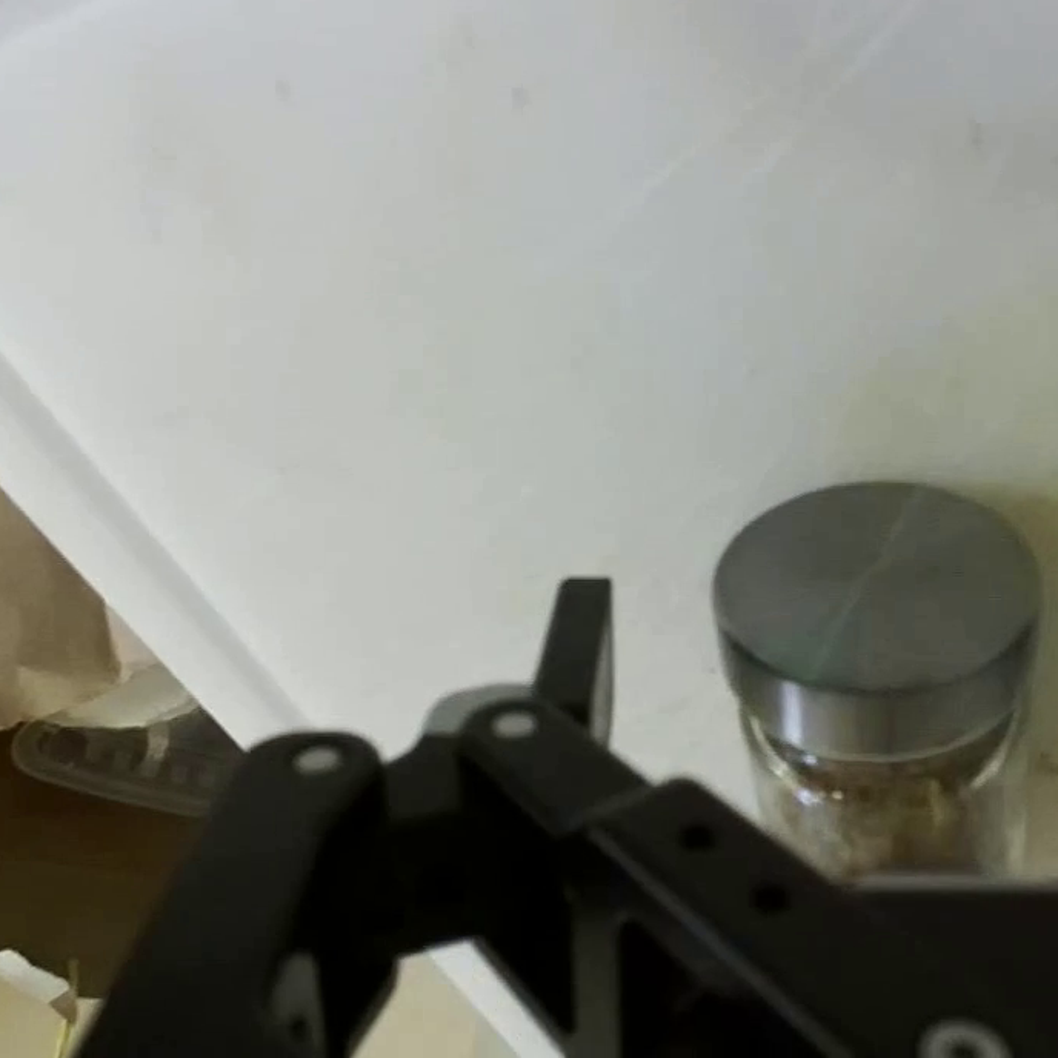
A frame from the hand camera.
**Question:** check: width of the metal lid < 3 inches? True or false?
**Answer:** true

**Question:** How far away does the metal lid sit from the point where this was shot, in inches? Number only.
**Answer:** 6.2

